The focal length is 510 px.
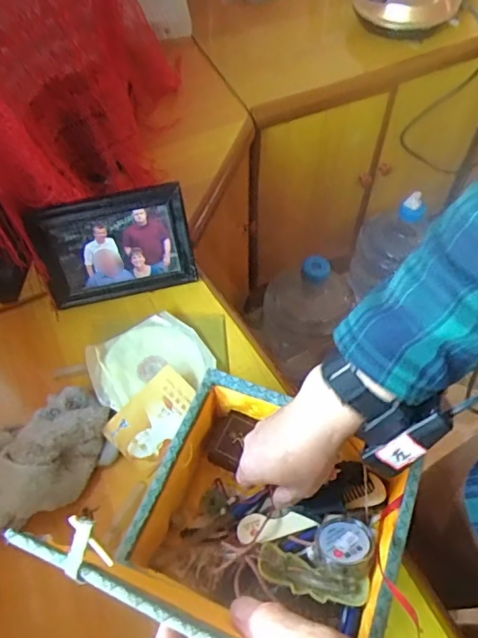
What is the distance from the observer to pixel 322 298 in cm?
109.6

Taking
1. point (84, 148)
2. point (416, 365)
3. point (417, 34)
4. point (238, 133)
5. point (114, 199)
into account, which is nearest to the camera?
point (416, 365)

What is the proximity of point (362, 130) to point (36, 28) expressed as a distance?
712 millimetres

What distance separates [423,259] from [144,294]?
397mm

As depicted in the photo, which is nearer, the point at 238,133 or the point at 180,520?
the point at 180,520

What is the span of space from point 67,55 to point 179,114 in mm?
209

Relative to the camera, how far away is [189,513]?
504 millimetres

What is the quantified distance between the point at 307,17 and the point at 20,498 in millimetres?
1128

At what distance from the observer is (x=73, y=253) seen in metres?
0.619

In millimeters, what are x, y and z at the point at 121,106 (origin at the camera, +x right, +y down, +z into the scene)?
(-189, -344, 817)

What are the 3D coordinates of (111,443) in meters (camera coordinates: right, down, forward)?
(-0.136, 0.132, 0.538)

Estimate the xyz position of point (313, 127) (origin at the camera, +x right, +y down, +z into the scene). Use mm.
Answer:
(151, -389, 1028)

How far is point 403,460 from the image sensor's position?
0.358m

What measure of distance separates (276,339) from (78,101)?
0.689m

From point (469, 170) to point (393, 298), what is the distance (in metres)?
1.056

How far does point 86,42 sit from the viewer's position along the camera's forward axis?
0.781 m

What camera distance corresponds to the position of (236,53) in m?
1.103

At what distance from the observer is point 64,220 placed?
1.934ft

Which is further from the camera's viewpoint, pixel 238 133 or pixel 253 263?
pixel 253 263

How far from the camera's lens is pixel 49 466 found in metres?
0.491

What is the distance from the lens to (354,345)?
1.150 feet

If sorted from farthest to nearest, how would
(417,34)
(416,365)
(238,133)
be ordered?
(417,34) → (238,133) → (416,365)

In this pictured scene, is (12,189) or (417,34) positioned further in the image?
(417,34)
